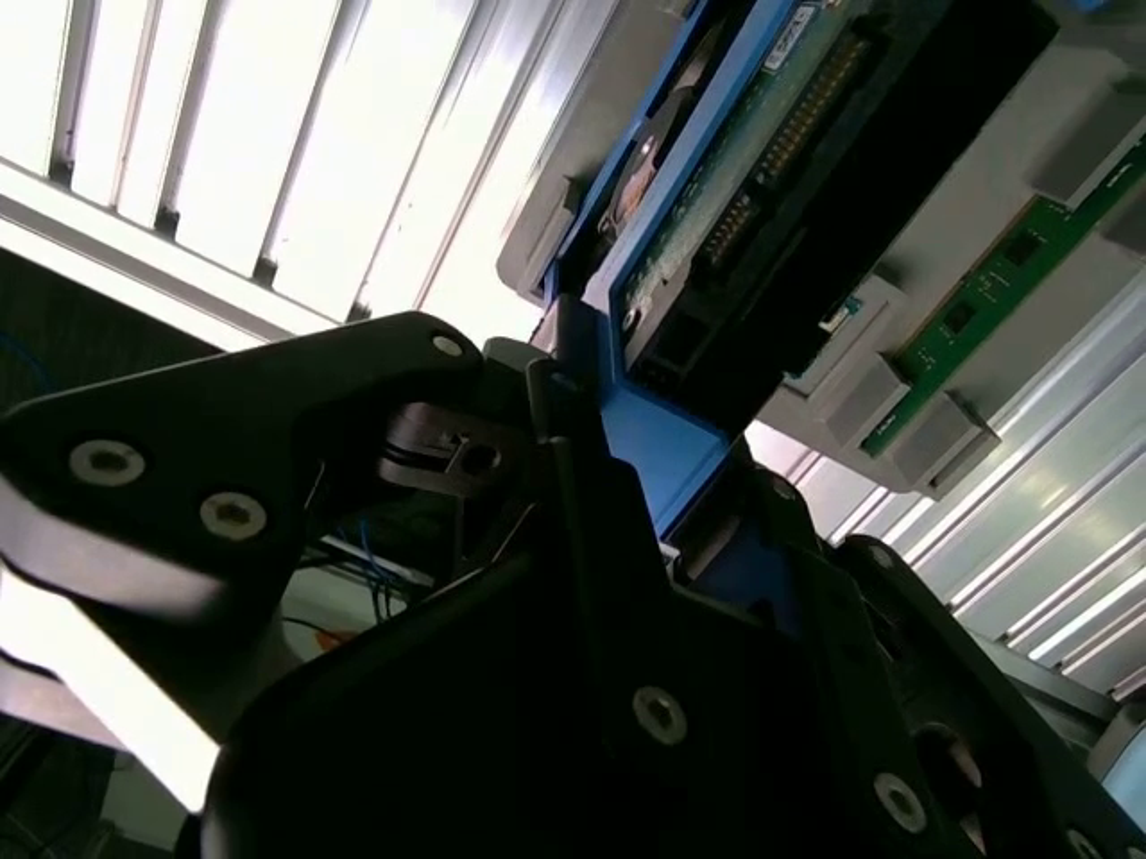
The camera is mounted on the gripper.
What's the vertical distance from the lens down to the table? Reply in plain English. It's 26.3 cm up.
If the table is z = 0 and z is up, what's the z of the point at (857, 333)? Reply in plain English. It's 1.6 cm up.
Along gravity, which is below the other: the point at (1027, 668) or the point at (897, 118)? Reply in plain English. The point at (1027, 668) is lower.
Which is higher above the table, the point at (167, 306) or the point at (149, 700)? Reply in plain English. The point at (149, 700) is higher.
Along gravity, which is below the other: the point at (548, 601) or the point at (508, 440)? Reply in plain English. The point at (508, 440) is lower.
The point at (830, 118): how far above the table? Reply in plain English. Its height is 15.5 cm.
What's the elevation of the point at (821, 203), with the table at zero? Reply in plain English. It's 15.8 cm up.
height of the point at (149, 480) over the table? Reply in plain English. Its height is 21.1 cm.
